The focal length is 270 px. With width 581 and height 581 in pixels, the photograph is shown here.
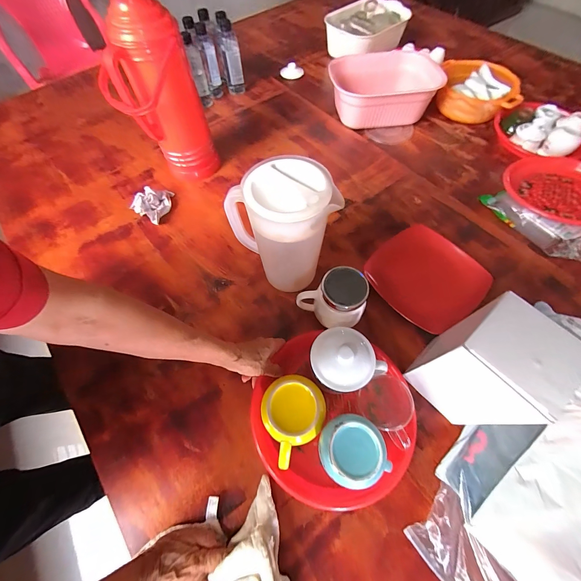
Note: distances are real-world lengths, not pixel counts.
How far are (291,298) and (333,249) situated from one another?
0.15 m

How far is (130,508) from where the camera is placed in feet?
1.34

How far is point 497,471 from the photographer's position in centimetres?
39.1

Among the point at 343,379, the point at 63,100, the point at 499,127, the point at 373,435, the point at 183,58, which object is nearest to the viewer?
the point at 373,435

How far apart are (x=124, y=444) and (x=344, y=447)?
359 millimetres

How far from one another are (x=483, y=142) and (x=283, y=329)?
2.705 feet

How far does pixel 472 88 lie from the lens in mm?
835

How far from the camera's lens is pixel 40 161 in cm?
77.7

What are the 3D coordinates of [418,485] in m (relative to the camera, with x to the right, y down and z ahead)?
(0.194, 0.295, 0.409)

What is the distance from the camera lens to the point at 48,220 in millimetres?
678

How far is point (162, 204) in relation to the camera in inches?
26.18

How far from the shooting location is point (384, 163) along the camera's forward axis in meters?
0.73

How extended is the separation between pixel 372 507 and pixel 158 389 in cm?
39.0

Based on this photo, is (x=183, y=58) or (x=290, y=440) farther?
(x=183, y=58)

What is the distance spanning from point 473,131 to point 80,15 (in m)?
1.92

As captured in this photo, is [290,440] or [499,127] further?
[499,127]

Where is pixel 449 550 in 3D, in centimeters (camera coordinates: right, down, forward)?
(21.4, 35.0, 36.4)

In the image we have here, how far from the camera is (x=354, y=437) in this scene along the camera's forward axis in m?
0.34

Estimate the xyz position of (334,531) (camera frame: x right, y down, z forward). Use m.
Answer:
(0.063, 0.347, 0.389)

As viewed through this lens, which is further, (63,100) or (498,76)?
(63,100)

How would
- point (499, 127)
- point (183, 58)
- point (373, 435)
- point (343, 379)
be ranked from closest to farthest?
1. point (373, 435)
2. point (343, 379)
3. point (183, 58)
4. point (499, 127)

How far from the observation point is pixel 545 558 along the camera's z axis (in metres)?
0.33

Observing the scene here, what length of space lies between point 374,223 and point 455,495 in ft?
1.71
